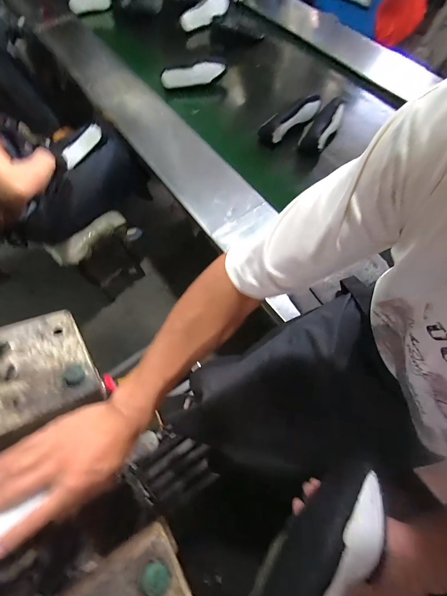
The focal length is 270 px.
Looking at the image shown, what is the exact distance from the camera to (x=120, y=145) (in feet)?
3.56

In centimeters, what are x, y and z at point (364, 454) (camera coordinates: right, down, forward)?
(27.7, 30.7, 52.6)

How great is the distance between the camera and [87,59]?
4.497 ft

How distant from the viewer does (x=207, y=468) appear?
1.02m

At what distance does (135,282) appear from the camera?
58.46 inches

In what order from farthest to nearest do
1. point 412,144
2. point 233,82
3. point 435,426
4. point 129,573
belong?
1. point 233,82
2. point 129,573
3. point 435,426
4. point 412,144

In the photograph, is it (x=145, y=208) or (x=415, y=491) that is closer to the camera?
(x=415, y=491)

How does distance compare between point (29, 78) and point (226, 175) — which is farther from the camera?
point (29, 78)

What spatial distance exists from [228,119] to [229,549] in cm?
192.6

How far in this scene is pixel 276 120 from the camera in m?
0.98

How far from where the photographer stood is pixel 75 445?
0.32 m

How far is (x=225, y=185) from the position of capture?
921 millimetres

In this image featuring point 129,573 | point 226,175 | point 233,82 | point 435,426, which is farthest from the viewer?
point 233,82

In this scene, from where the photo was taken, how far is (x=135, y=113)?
4.515 ft

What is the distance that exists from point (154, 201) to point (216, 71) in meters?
0.61

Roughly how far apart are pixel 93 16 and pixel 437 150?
1.97 metres

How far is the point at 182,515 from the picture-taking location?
977mm

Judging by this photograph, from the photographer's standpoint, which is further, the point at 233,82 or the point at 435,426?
the point at 233,82

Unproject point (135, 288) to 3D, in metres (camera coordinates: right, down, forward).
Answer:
(-0.481, -0.051, 1.474)

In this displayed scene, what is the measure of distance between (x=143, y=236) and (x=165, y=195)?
0.23 metres

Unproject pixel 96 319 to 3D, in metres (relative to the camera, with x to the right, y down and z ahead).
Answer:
(-0.679, 0.115, 1.434)

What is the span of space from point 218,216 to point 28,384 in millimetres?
673

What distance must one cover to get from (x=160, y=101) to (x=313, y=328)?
3.914ft
